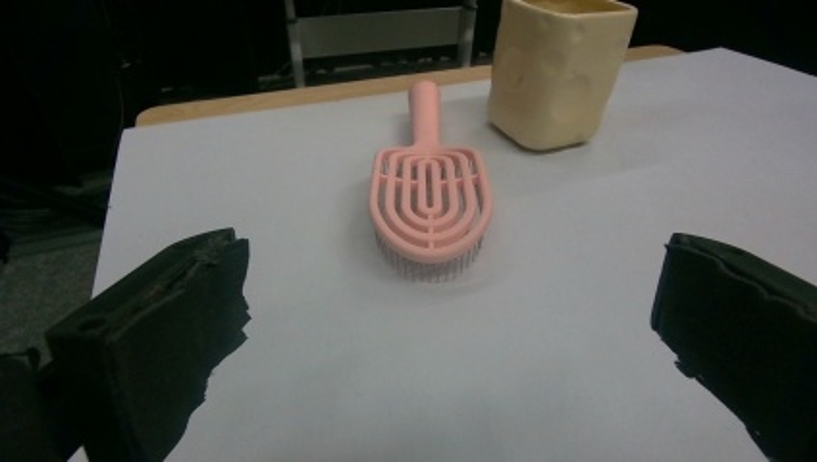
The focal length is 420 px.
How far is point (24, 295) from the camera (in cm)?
100.4
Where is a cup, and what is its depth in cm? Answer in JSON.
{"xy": [563, 37], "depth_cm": 29.8}
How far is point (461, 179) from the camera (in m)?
0.268
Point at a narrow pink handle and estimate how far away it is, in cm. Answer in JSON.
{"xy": [424, 95], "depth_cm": 35.8}
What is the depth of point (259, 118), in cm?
40.0
